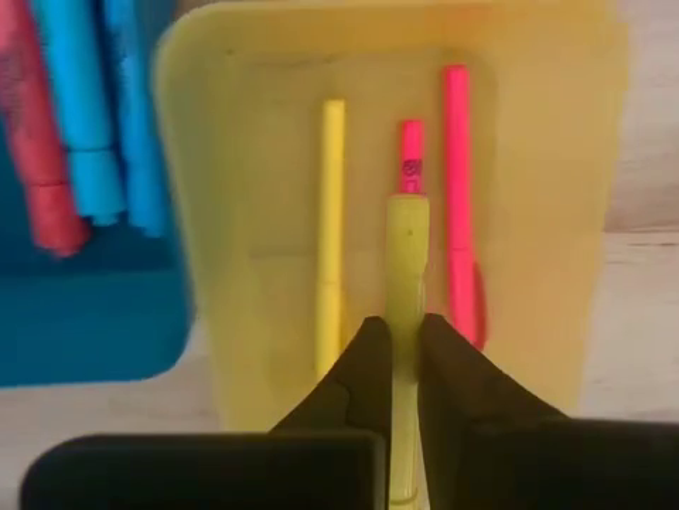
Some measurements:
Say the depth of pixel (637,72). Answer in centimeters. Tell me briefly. Relative to the camera, pixel (637,72) sits at a depth of 19.0 centimeters.
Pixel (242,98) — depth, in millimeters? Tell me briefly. The estimated depth of pixel (242,98) from the camera is 180 millimeters.
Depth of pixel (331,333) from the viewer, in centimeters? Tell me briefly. The distance from the camera to pixel (331,333) is 21.3 centimeters.
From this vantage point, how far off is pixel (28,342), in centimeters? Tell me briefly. Pixel (28,342) has a depth from the camera of 20.7 centimeters.
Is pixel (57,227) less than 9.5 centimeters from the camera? No
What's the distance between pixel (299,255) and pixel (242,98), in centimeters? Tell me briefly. The Euclidean distance from pixel (299,255) to pixel (242,98) measures 6.9 centimeters.
